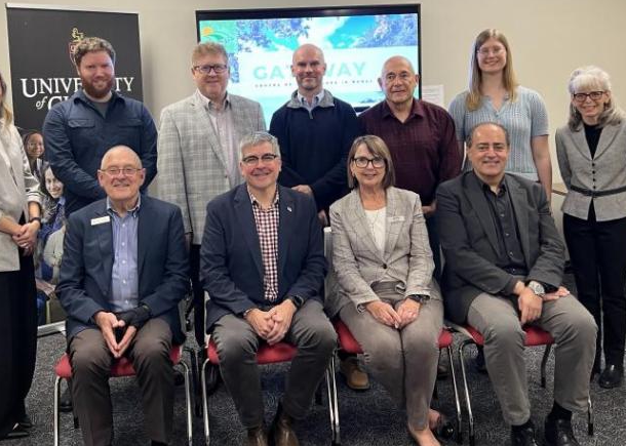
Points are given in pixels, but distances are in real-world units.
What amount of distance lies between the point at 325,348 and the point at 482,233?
90 cm

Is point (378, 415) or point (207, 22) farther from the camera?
point (207, 22)

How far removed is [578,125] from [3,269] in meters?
2.75

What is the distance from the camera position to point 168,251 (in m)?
2.73

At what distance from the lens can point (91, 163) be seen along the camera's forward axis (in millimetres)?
3001

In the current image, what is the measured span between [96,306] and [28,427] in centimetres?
86

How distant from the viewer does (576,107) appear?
3135 millimetres

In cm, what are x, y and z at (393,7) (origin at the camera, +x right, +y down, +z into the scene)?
(60, -162, 482)

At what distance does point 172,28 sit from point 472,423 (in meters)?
3.67

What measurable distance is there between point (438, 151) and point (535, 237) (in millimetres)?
661

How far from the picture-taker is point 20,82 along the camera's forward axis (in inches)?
173

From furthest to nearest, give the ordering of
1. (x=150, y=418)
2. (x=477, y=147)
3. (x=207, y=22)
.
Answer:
(x=207, y=22)
(x=477, y=147)
(x=150, y=418)

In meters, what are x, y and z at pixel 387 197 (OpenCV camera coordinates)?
(0.34, -0.12, 2.92)

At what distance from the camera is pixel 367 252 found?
9.39 feet

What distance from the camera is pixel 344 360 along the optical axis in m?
3.45

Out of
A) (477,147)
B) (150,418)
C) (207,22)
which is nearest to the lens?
(150,418)

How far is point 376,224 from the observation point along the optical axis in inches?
114

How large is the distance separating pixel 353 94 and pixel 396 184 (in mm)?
1869

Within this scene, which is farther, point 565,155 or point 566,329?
point 565,155

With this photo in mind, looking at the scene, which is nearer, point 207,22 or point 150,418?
point 150,418

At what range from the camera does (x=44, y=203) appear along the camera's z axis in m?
4.38

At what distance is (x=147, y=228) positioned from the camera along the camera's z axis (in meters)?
2.68

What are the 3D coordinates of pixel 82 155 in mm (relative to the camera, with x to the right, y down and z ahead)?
(-1088, -320, 2999)
